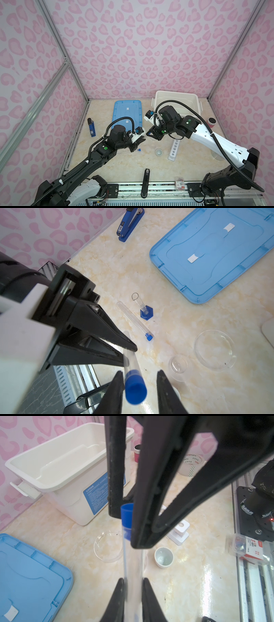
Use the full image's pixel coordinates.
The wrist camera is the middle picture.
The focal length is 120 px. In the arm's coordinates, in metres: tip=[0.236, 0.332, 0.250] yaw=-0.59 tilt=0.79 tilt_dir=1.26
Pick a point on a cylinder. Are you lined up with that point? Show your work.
Cylinder: at (144, 309)
Going straight down, the gripper lands at: (137, 377)
Gap right in the picture ~ -0.040 m, after correcting for the viewing angle (in raw pixels, the point is right of the landing spot)
Gap up in the picture ~ 0.124 m
Picture right, in the arm's axes = (cos(yaw), sin(yaw)) = (cos(-0.59), sin(-0.59)) = (0.831, -0.556)
Picture up, in the arm's axes = (-sin(yaw), cos(yaw)) = (0.556, 0.831)
Move = gap right * picture right + gap up * picture up = -0.040 * (0.831, -0.556) + 0.124 * (0.556, 0.831) = (0.036, 0.125) m
Target = tip + move = (0.236, 0.332) + (0.036, 0.125) = (0.272, 0.457) m
Distance to move = sqrt(0.036**2 + 0.125**2) = 0.130 m
Lined up (within 0.02 m)? 0.130 >= 0.02, so no
